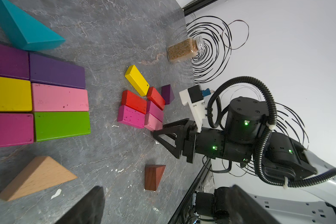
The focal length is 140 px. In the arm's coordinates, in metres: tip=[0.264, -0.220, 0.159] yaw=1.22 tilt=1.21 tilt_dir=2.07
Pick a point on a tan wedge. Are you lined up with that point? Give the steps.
Tan wedge: at (36, 177)
Going straight down, the gripper lands at: (66, 179)
Gap right in the image ≈ -0.027 m
Gap up in the image ≈ 0.004 m
Image right, in the arm's axes = (cos(yaw), sin(yaw)) = (cos(1.22), sin(1.22)) = (0.344, 0.939)
Image up, in the arm's axes = (-sin(yaw), cos(yaw)) = (-0.939, 0.344)
Move = gap right × image right + gap up × image up = -0.027 × (0.344, 0.939) + 0.004 × (-0.939, 0.344) = (-0.013, -0.024) m
Goal = tip + move = (0.264, -0.220) + (-0.013, -0.024) = (0.251, -0.244) m
Distance to move = √((-0.013)² + (-0.024)²) = 0.027 m
Lined up (within 0.02 m)? 0.027 ≥ 0.02, so no
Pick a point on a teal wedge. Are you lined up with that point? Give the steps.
Teal wedge: at (23, 28)
Going straight down, the gripper lands at: (66, 179)
Gap right in the image ≈ -0.065 m
Gap up in the image ≈ 0.132 m
Image right, in the arm's axes = (cos(yaw), sin(yaw)) = (cos(1.22), sin(1.22)) = (0.344, 0.939)
Image up, in the arm's axes = (-sin(yaw), cos(yaw)) = (-0.939, 0.344)
Move = gap right × image right + gap up × image up = -0.065 × (0.344, 0.939) + 0.132 × (-0.939, 0.344) = (-0.146, -0.016) m
Goal = tip + move = (0.264, -0.220) + (-0.146, -0.016) = (0.118, -0.236) m
Distance to move = √((-0.146)² + (-0.016)²) = 0.147 m
Lined up (within 0.02 m)? 0.147 ≥ 0.02, so no
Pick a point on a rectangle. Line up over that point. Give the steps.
Rectangle: at (28, 96)
Going straight down, the gripper lands at: (66, 179)
Gap right in the image ≈ -0.045 m
Gap up in the image ≈ 0.076 m
Image right, in the arm's axes = (cos(yaw), sin(yaw)) = (cos(1.22), sin(1.22)) = (0.344, 0.939)
Image up, in the arm's axes = (-sin(yaw), cos(yaw)) = (-0.939, 0.344)
Move = gap right × image right + gap up × image up = -0.045 × (0.344, 0.939) + 0.076 × (-0.939, 0.344) = (-0.087, -0.016) m
Goal = tip + move = (0.264, -0.220) + (-0.087, -0.016) = (0.177, -0.236) m
Distance to move = √((-0.087)² + (-0.016)²) = 0.088 m
Already lined up (within 0.02 m)? 0.088 ≥ 0.02, so no
